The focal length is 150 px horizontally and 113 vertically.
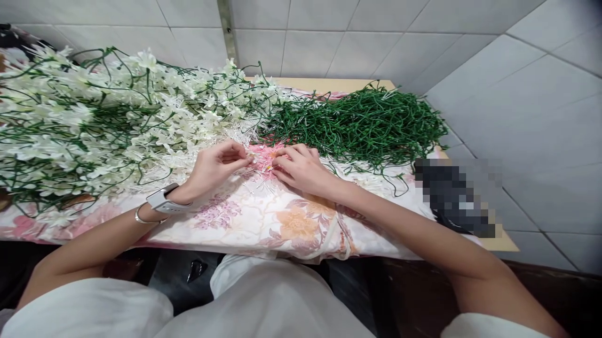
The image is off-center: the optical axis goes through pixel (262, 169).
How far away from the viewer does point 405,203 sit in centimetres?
26.2

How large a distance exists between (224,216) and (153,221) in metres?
0.097

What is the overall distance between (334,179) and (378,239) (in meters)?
0.148

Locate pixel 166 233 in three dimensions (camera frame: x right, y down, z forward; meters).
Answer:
(-0.154, 0.135, 0.235)

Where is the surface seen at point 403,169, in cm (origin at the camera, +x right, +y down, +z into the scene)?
(28.2, 0.1, 29.6)

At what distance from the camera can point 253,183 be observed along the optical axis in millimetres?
277

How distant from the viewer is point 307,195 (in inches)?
10.39

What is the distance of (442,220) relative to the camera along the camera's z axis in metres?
0.237

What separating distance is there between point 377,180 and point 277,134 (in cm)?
22.3

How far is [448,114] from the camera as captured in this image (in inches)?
18.61

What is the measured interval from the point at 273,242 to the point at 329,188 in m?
0.140

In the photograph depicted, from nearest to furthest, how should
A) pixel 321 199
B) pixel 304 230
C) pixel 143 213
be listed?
pixel 143 213 → pixel 304 230 → pixel 321 199

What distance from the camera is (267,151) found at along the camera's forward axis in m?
0.317

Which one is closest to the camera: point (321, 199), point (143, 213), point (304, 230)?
point (143, 213)

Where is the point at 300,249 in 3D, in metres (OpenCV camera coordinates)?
(0.058, 0.164, 0.227)

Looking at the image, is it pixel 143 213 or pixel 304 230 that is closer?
pixel 143 213

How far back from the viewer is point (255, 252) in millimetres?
373

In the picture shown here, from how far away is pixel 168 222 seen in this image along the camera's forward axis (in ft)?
0.798

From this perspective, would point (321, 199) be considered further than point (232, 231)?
Yes

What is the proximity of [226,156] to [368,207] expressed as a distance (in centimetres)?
23.1

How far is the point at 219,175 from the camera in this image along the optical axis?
0.205 meters

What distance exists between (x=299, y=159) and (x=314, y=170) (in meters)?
0.033

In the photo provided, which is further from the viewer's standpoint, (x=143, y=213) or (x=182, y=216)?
(x=182, y=216)
